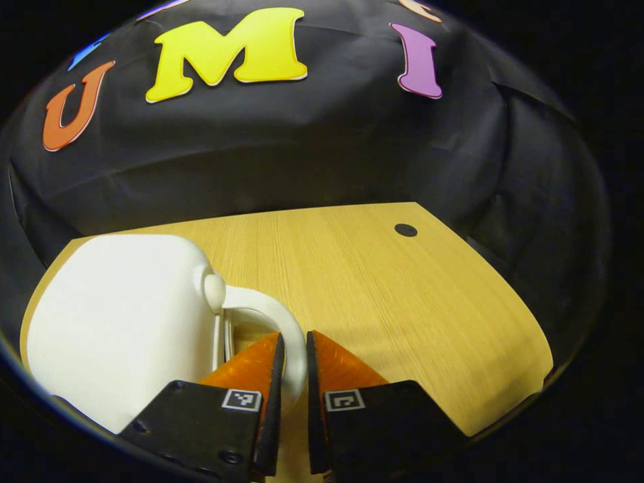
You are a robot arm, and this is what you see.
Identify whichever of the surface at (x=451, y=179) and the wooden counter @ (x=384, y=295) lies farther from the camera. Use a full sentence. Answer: Comparing the surface at (x=451, y=179) with the wooden counter @ (x=384, y=295), the object at greater depth is the surface at (x=451, y=179).
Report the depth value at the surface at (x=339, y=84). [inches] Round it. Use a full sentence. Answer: The distance from the camera to the surface at (x=339, y=84) is 12 in.
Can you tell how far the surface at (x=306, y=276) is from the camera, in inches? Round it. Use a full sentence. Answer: Along the camera's viewing axis, the surface at (x=306, y=276) is 12 in out.
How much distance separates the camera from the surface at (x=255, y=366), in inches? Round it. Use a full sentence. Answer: In camera coordinates, the surface at (x=255, y=366) has a depth of 4 in.
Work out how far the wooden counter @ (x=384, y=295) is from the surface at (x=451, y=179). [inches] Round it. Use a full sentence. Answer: As the crow flies, the wooden counter @ (x=384, y=295) to the surface at (x=451, y=179) is 19 in.
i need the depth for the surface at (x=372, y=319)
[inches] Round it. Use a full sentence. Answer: The distance from the camera to the surface at (x=372, y=319) is 10 in.
